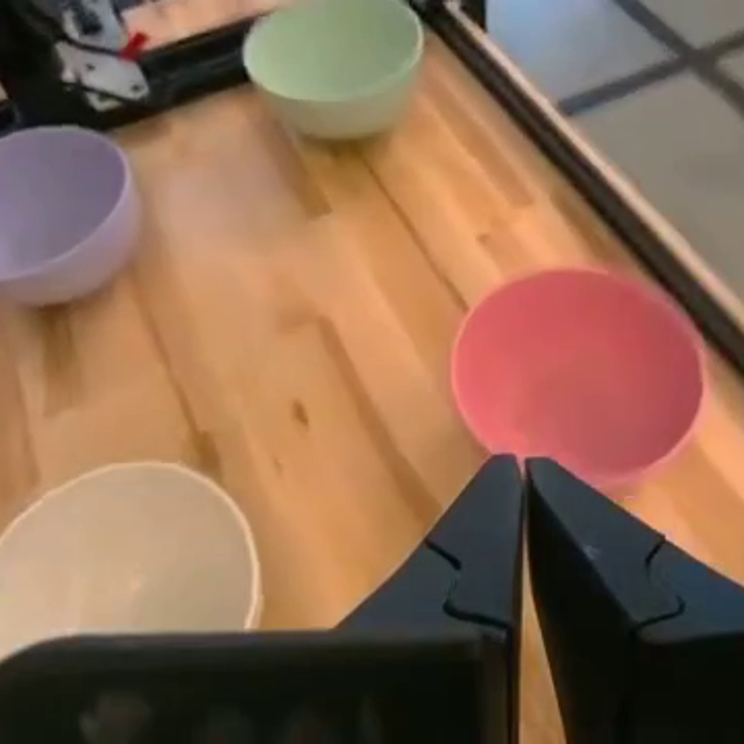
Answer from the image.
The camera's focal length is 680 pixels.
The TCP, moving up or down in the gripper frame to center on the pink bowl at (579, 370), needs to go 0.11 m down.
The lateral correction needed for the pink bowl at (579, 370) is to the right.
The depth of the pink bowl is 0.46 m.
